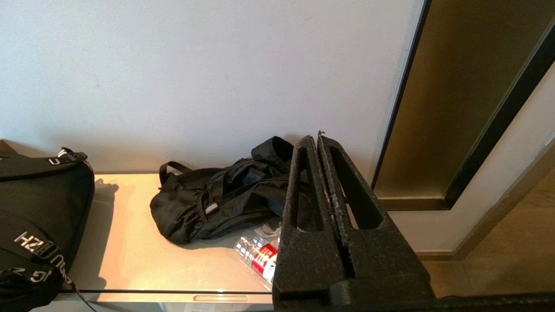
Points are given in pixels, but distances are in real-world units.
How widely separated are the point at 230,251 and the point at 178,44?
1.541 ft

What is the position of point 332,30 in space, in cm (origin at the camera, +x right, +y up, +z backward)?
(9.8, 23.7, -52.4)

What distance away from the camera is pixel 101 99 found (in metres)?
0.67

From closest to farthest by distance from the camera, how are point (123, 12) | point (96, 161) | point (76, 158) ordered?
point (123, 12)
point (76, 158)
point (96, 161)

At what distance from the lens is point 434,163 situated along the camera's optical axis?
836 mm

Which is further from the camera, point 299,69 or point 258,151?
point 258,151

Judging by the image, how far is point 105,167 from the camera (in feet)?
2.83

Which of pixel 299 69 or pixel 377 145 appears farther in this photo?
pixel 377 145

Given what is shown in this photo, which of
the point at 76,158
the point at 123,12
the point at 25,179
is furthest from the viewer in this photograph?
the point at 76,158

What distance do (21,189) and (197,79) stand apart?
43.6 centimetres

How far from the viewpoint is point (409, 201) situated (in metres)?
0.99

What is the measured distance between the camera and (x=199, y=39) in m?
0.55

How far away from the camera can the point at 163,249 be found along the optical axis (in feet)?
2.24

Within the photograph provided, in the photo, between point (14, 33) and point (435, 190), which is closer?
point (14, 33)

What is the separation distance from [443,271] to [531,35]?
3.863ft

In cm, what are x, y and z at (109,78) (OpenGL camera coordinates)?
(-38.1, 17.6, -62.0)

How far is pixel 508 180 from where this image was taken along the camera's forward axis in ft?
2.82

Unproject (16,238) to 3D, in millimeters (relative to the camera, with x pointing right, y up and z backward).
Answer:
(-492, -152, -520)

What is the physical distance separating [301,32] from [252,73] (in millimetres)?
135

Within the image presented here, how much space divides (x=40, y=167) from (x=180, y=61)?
413mm

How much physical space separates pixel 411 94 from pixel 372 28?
199 millimetres

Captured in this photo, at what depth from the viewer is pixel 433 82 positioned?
0.61 m

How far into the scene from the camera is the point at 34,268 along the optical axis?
0.51 metres
